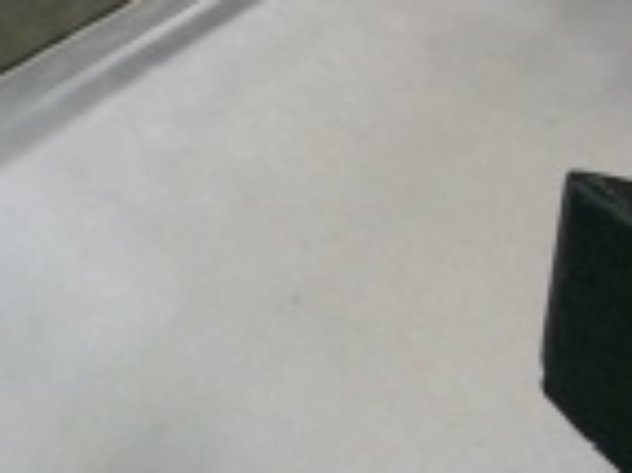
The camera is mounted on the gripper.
distance the surface at (223, 183) and the surface at (108, 276)
[millimetres]
44 mm.
The surface at (223, 183) and the surface at (108, 276): which of them is farther from the lens?
The surface at (223, 183).
For this photo, is the surface at (125, 329) or the surface at (620, 439) closer to the camera?
The surface at (620, 439).
Which of the surface at (33, 364) and the surface at (612, 267) is at the front, depth-wise?
The surface at (612, 267).
depth from camera for the surface at (64, 263)
[millimetres]
204 mm.
